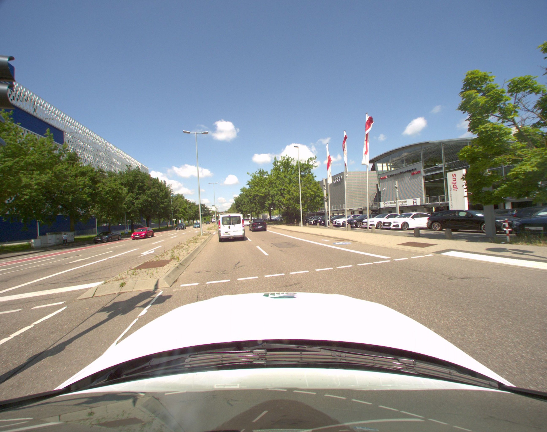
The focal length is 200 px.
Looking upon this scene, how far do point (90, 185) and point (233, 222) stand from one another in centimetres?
2928

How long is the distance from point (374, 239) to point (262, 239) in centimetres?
746

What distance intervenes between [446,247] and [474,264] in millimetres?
2522

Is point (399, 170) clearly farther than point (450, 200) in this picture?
Yes

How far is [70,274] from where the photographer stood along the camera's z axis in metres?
7.59

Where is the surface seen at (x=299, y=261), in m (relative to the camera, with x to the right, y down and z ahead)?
(0.75, 1.55, 6.95)

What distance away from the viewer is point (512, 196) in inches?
319

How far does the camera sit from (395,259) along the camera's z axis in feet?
21.4

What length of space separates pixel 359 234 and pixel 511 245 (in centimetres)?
728

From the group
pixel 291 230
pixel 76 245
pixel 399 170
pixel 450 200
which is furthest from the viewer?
pixel 399 170

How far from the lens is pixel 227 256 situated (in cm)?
856

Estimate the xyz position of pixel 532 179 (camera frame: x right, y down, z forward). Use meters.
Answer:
(8.80, -1.20, 7.07)

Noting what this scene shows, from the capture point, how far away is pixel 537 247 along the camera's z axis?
6580mm

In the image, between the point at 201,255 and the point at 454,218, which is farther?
the point at 454,218

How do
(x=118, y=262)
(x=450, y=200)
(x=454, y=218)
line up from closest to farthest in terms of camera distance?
(x=118, y=262) < (x=454, y=218) < (x=450, y=200)

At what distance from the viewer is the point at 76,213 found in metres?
29.9

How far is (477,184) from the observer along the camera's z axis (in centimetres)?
841

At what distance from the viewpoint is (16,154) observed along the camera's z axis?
764 inches

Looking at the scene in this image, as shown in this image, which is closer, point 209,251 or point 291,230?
point 209,251

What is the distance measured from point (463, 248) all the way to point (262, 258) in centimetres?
729

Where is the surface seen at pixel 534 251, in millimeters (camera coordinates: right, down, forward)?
(7815, 1088, 6215)

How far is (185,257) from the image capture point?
7849mm

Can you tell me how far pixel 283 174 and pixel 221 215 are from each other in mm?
24689
